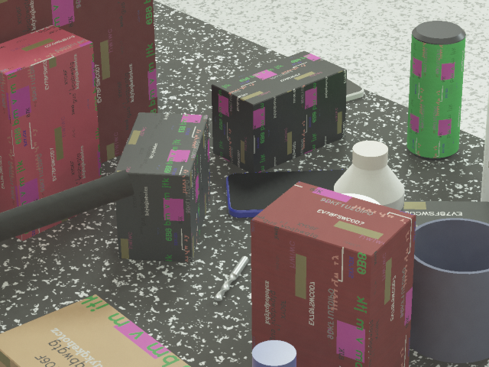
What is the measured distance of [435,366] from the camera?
1229 millimetres

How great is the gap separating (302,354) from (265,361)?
0.128 m

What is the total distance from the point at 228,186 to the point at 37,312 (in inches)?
10.30

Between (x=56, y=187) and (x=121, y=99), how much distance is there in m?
0.154

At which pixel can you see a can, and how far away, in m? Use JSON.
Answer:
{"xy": [435, 89], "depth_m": 1.498}

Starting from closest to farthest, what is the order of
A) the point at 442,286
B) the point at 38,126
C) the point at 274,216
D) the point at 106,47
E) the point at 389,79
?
the point at 274,216, the point at 442,286, the point at 38,126, the point at 106,47, the point at 389,79

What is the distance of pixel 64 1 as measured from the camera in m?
1.434

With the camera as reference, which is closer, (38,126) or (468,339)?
(468,339)

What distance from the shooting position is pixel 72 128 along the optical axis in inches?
55.37

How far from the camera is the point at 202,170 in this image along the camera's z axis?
1.410 metres

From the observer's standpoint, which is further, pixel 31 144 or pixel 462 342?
pixel 31 144

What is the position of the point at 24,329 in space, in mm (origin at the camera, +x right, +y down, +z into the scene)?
(-169, 112, 1168)

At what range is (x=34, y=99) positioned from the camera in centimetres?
136.0

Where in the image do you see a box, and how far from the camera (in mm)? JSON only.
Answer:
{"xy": [279, 112], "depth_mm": 1507}

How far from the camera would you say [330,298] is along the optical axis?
1104 mm

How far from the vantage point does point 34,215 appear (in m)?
1.200

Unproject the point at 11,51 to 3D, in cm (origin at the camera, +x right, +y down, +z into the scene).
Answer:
(-21.0, -11.9, 137.1)

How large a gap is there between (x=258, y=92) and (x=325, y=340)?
0.434m

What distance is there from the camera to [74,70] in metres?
1.384
